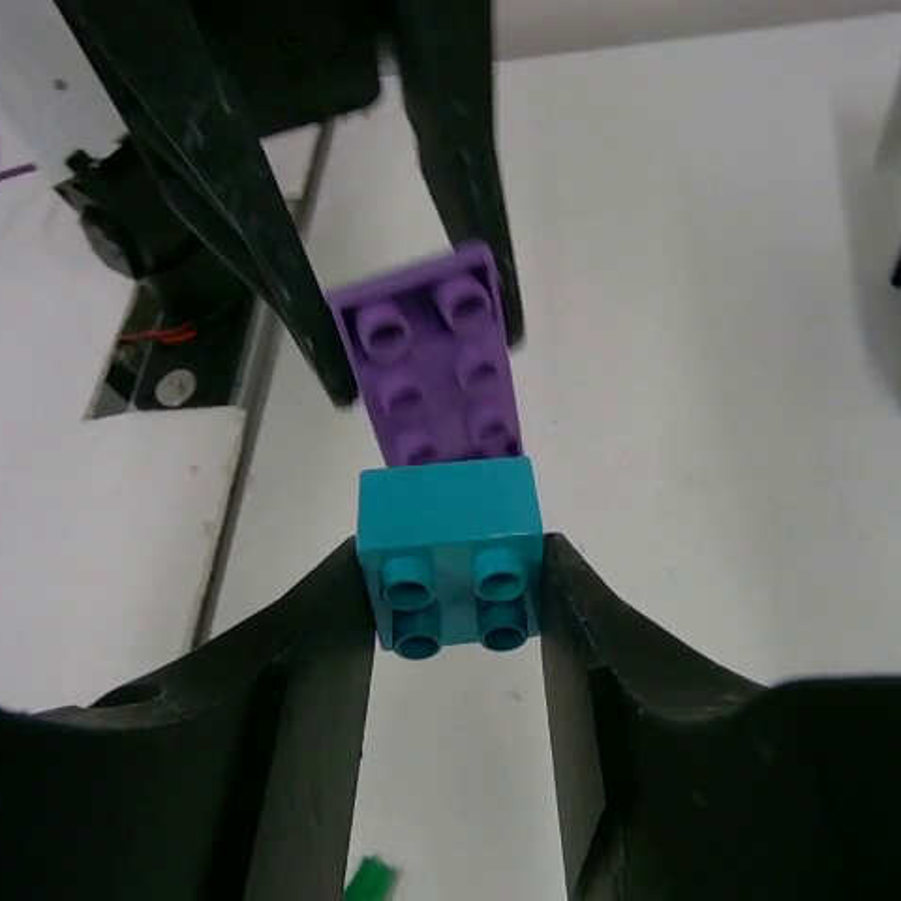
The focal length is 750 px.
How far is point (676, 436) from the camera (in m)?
0.438
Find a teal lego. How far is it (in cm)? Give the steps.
Pixel: (451, 535)
Edges: (362, 567), (541, 550)
Apparent size = √((541 - 362)² + (567 - 550)²) = 180 px
True size ≈ 3.1 cm
Depth = focal length × true size / apparent size = 750 × 3.1 / 180 = 12.9 cm
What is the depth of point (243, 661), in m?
0.086
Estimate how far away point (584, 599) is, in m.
0.106
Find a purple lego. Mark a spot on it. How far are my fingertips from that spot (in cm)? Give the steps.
Where the fingertips would meet: pixel (460, 552), depth ≈ 14.9 cm
Purple lego: pixel (421, 327), depth ≈ 14.6 cm
Ahead = object depth - fingertip depth = 14.6 - 14.9 = -0.3 cm
Right of the fingertips ≈ -0.8 cm
Down from the fingertips ≈ -4.4 cm
Straight-line distance = √(ahead² + right² + down²) = √((-0.3)² + (-0.8)² + (-4.4)²) = 4.5 cm
